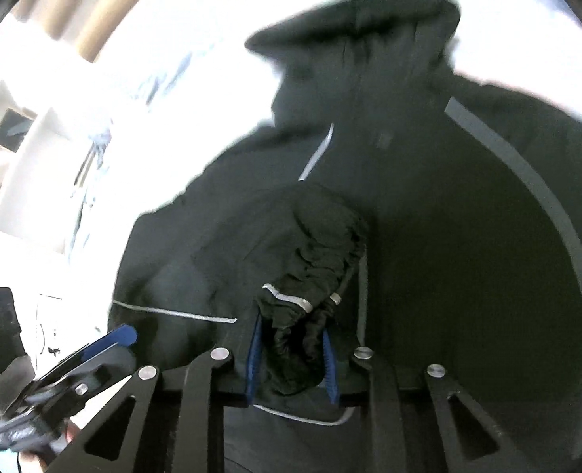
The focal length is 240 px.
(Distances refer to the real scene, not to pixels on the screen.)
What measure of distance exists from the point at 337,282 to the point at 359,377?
2.24 inches

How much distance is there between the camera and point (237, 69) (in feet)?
1.220

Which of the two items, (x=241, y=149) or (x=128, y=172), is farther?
(x=128, y=172)

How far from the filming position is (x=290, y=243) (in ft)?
0.457

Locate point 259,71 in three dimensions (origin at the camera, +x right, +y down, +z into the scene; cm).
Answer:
(-5.3, -27.8, 33.9)

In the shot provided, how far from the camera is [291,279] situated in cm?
12.0

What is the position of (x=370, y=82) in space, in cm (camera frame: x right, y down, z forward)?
(7.9, -15.3, 19.7)

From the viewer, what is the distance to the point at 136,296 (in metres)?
0.253

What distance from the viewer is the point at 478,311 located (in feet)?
0.406

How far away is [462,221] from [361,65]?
0.195m

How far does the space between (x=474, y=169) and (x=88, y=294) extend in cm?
78.4

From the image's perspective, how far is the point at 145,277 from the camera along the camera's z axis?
0.840ft

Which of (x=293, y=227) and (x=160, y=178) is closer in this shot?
(x=293, y=227)

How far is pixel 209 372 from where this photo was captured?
0.214ft

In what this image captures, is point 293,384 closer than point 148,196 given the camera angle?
Yes

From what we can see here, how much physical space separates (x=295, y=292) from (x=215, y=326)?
5.47 inches

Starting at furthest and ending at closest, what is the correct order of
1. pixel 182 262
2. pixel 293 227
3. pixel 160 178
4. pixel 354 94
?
pixel 160 178 → pixel 182 262 → pixel 354 94 → pixel 293 227

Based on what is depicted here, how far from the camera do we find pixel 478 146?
0.145 m

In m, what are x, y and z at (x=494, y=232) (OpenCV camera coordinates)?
(0.148, -0.004, 0.131)

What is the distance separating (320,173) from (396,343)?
15.4 cm

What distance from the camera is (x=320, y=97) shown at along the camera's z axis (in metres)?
0.221

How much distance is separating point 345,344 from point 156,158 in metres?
0.478

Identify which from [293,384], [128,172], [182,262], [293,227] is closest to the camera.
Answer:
[293,384]
